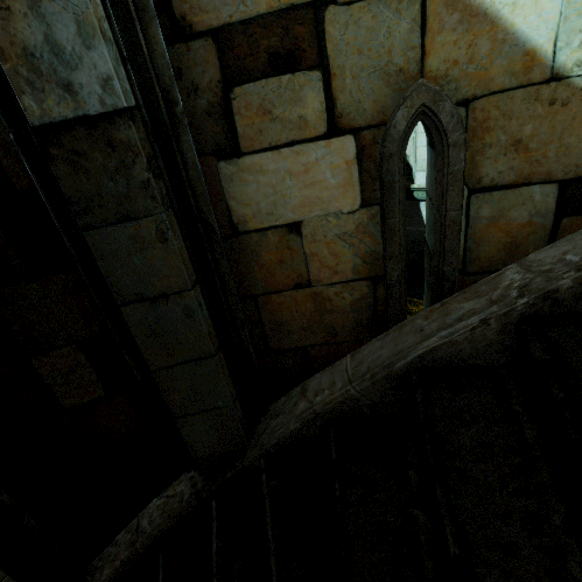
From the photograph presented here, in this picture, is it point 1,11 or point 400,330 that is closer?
point 1,11

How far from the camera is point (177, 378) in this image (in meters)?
1.86

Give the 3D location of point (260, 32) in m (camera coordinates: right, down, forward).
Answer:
(-0.13, -1.03, 1.60)

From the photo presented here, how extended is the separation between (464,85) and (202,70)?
1098mm

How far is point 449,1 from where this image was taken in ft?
5.04

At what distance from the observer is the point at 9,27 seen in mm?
1191

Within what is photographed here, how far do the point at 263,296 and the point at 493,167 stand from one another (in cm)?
129

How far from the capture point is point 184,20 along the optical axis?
1574 mm

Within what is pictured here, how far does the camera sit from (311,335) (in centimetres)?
229

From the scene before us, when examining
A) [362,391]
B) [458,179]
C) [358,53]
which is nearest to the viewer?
[358,53]

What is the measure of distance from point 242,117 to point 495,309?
139 centimetres

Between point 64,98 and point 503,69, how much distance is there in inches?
65.2

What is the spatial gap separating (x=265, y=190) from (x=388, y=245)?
0.69 meters

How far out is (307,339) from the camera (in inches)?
90.9

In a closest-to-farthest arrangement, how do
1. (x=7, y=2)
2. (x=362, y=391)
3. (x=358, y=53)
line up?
(x=7, y=2) < (x=358, y=53) < (x=362, y=391)

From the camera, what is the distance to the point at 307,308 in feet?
7.22

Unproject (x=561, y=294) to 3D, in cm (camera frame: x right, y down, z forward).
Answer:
(108, 2, 153)

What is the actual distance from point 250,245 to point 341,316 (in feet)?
2.25

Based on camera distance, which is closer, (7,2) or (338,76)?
(7,2)

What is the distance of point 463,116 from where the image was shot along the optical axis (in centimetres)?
170

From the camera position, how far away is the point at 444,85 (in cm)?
166

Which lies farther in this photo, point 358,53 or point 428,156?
point 428,156

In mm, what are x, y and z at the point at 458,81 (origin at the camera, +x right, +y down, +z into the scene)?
(691, -857, 1647)
